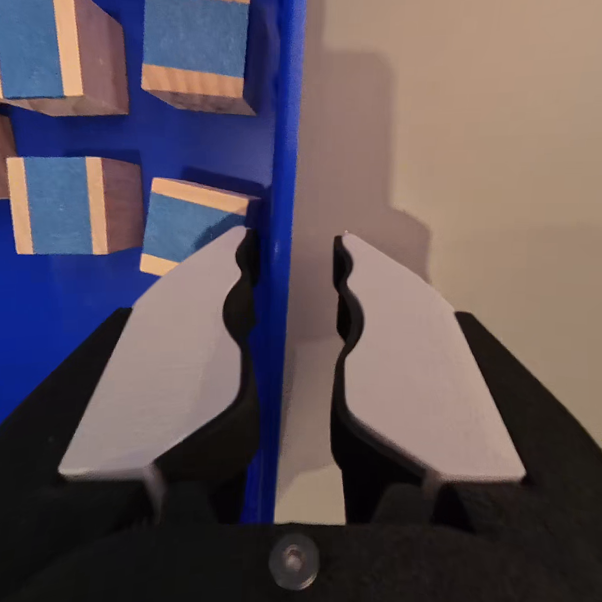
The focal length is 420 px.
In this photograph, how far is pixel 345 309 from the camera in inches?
3.95

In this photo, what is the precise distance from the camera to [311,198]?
0.653ft

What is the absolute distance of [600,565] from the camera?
56 mm

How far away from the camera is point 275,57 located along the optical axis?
6.85 inches

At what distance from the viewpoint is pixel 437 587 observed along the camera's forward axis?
0.163 ft

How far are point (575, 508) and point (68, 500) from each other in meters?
0.07

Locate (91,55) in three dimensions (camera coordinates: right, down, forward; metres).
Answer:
(-0.082, -0.098, 0.156)

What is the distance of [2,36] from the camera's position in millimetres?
149

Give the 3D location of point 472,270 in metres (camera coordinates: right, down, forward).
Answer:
(0.084, -0.017, 0.203)

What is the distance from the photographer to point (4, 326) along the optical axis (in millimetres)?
224

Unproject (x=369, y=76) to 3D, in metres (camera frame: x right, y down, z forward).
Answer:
(0.032, -0.104, 0.183)

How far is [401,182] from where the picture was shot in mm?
194

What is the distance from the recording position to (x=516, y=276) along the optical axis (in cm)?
20.2
